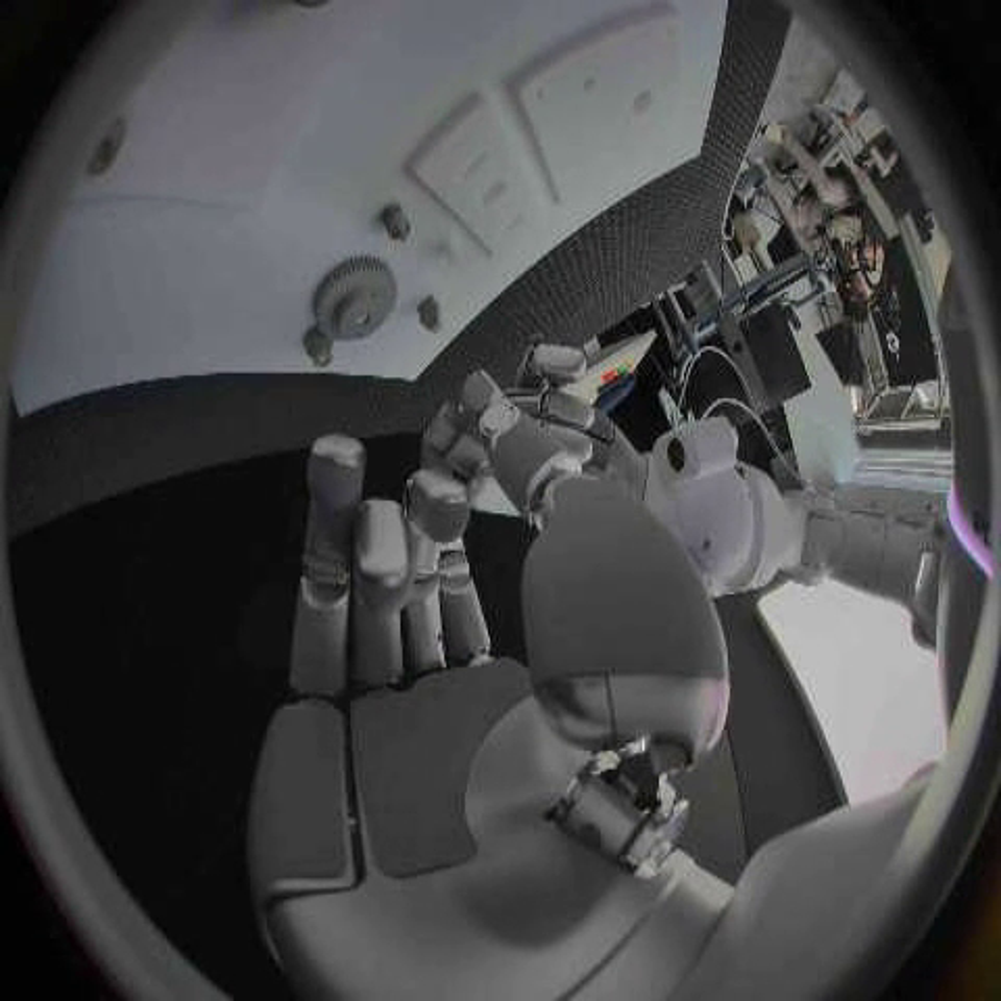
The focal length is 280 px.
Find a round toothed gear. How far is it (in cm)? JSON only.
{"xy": [355, 297], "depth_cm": 15.3}
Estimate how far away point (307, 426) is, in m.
0.28
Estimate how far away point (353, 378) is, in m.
0.26
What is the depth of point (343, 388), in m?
0.27
